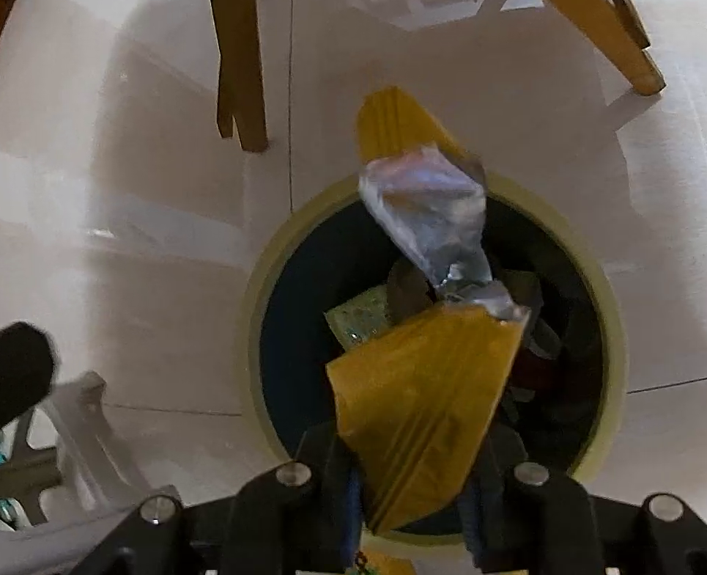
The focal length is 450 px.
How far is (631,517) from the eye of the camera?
6.3 cm

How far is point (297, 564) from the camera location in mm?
69

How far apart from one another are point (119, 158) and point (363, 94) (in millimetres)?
477

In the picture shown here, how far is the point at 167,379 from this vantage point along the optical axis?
0.631m

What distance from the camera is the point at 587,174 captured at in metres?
0.417

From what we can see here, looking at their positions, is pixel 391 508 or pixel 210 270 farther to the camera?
pixel 210 270

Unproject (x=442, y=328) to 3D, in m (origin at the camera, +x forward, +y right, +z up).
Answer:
(0.076, 0.015, -0.007)

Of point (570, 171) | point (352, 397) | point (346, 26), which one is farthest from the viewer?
point (346, 26)

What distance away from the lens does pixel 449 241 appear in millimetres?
83

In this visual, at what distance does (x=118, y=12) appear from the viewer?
796mm

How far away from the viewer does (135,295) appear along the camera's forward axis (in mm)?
667

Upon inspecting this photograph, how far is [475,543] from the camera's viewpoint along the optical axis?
0.068m

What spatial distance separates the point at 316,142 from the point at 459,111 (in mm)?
184

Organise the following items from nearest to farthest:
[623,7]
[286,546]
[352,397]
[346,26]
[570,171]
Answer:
[286,546]
[352,397]
[623,7]
[570,171]
[346,26]

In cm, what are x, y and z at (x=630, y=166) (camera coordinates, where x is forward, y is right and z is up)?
(39.9, 29.2, 12.9)

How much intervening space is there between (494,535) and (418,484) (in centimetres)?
1.8

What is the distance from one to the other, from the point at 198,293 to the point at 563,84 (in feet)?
1.787

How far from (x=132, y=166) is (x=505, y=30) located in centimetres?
62.4

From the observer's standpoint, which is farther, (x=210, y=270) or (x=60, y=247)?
(x=60, y=247)

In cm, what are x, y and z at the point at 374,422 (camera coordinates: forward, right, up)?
(8.4, 0.4, -2.6)

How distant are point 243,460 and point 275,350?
1.139 feet

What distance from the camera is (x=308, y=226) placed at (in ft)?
0.877
